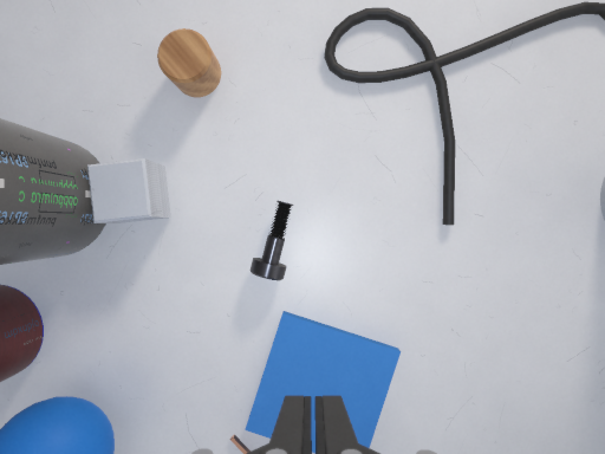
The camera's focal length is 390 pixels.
the bolt at [273, 247] distance from viewpoint ... 20.6 cm.
camera-to-tile at [324, 371] distance ... 21.4 cm.
sensor-to-block at [128, 192] distance ... 19.2 cm.
real distance the tile at [324, 371] to the block at [128, 192] ... 14.0 cm.
the cylinder at [189, 63] depth from viewpoint ... 19.4 cm.
point [15, 10] depth value ... 22.1 cm.
